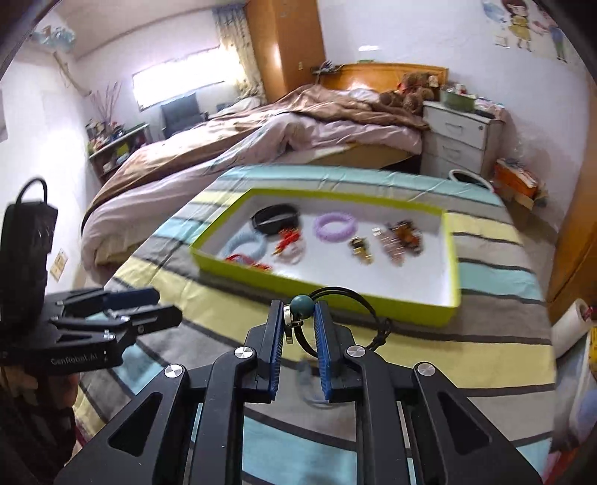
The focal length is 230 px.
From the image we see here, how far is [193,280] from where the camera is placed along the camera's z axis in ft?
0.833

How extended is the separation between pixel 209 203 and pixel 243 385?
38.0 cm

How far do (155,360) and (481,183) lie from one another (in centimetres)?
132.3

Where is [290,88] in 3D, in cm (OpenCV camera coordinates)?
(-6.4, -169.3, 197.5)

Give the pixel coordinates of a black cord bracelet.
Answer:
[350, 298]

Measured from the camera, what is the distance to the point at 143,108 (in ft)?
6.195

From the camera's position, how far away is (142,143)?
6.378 ft

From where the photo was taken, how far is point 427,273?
0.702 feet

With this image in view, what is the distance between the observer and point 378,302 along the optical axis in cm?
17.2

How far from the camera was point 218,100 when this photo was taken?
232.1 centimetres

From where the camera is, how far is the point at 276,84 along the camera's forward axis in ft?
6.710

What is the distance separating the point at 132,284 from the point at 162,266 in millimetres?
53

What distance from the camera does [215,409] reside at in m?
0.048

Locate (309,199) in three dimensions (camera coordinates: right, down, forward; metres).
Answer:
(0.019, -0.071, 0.317)

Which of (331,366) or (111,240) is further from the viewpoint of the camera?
(111,240)

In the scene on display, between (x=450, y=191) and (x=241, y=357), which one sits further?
(x=450, y=191)

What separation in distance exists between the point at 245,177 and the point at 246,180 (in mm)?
19

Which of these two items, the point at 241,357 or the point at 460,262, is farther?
the point at 460,262
